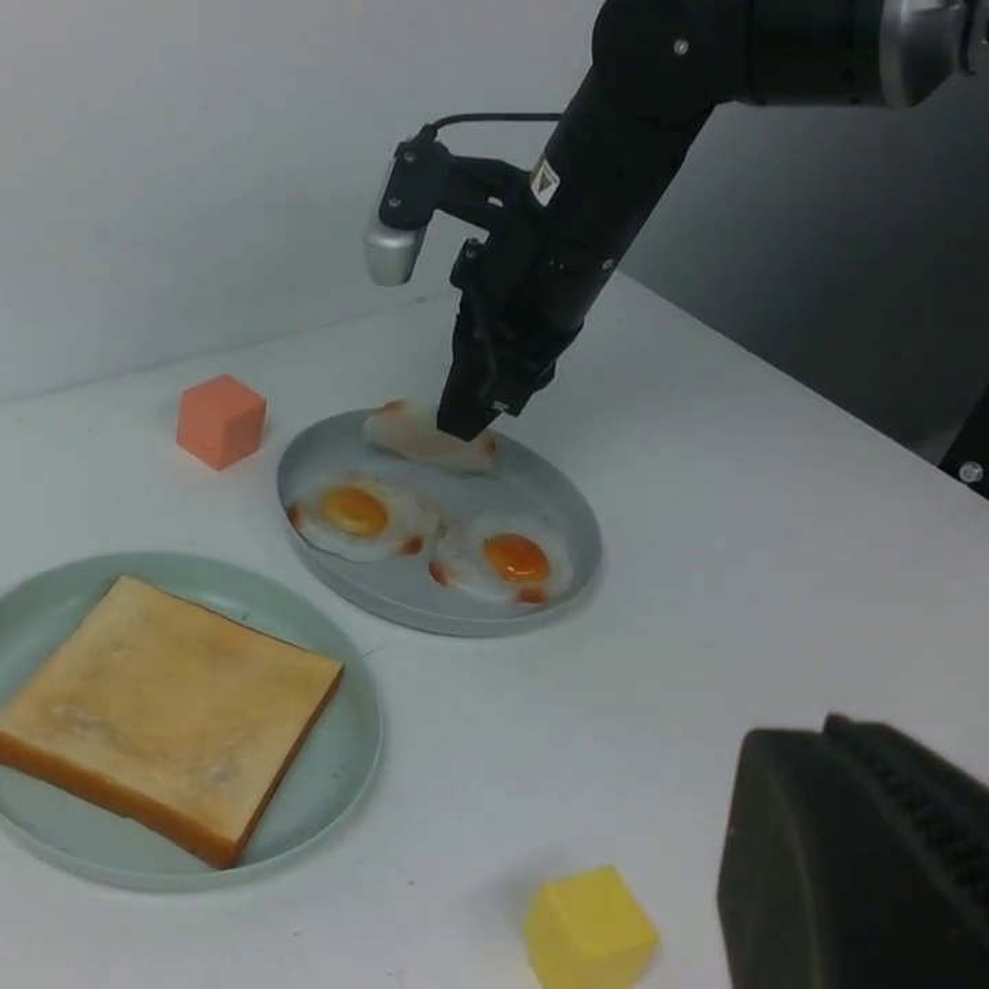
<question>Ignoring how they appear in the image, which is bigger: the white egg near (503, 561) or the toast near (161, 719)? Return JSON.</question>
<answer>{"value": "toast"}</answer>
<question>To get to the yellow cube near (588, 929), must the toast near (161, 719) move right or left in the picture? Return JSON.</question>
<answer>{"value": "right"}</answer>
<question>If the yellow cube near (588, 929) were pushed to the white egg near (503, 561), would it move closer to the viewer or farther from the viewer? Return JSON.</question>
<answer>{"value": "farther"}</answer>
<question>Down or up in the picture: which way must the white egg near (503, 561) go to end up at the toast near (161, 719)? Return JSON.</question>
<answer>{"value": "down"}</answer>
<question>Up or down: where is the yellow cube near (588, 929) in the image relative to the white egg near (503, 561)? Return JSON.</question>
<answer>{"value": "down"}</answer>
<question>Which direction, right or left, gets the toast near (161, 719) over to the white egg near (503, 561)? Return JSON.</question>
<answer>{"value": "right"}</answer>
